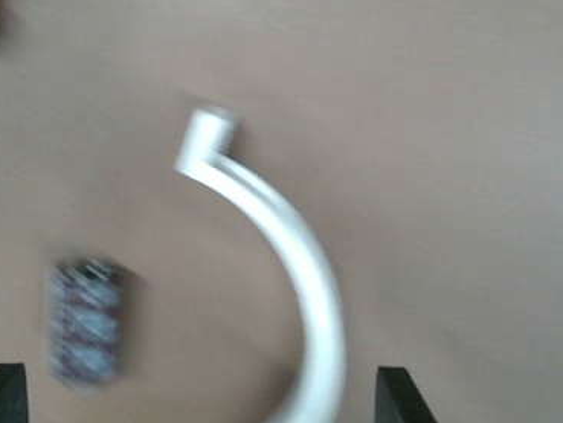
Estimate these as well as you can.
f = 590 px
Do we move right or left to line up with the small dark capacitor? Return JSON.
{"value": "left"}

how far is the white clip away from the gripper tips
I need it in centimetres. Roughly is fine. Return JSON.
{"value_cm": 8}

